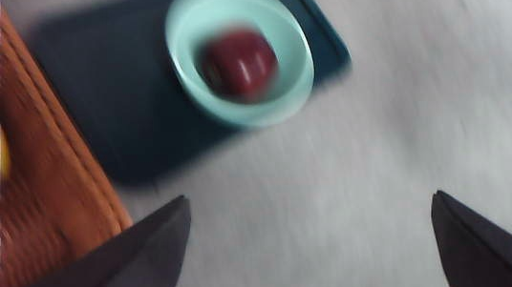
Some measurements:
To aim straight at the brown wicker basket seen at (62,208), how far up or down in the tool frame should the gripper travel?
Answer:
95 mm down in the tool frame.
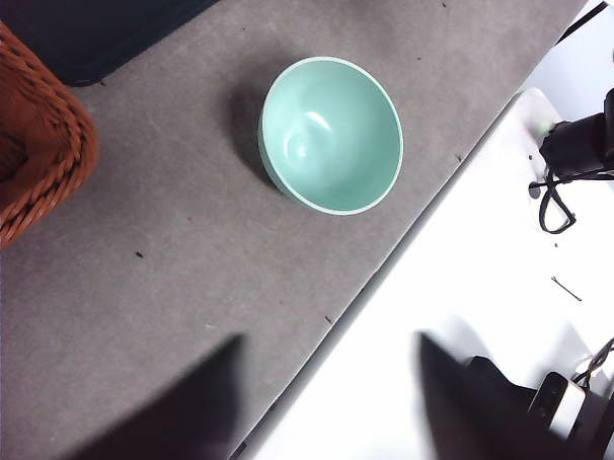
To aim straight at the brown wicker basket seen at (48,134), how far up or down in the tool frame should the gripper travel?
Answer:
32 mm up in the tool frame.
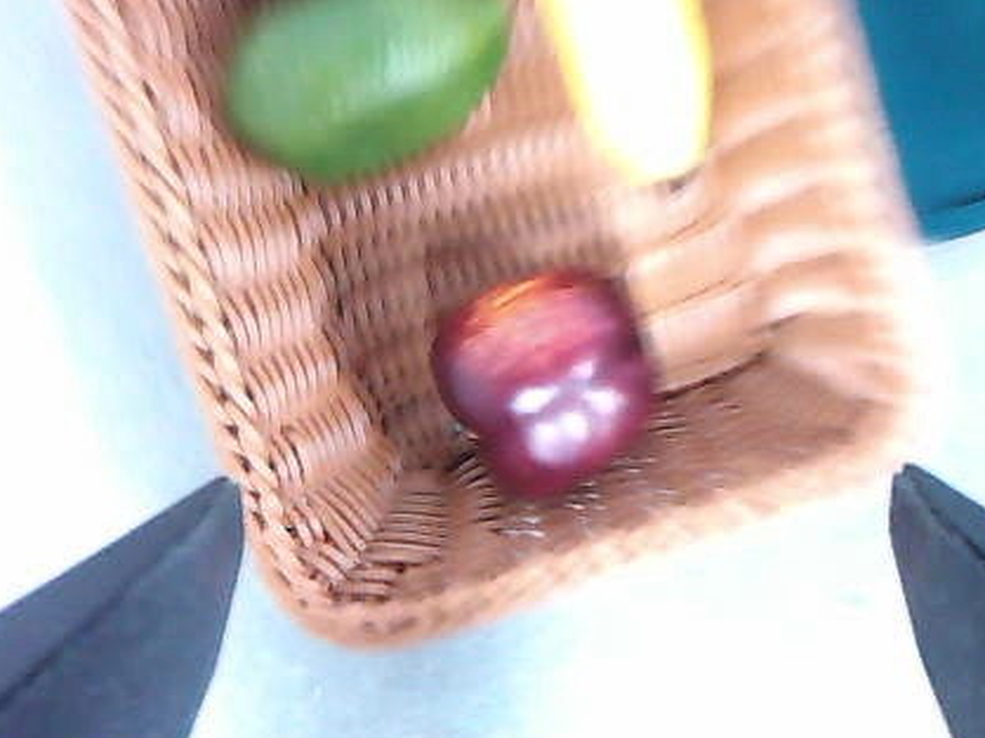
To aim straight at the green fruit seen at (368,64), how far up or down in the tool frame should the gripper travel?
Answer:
15 mm up in the tool frame.
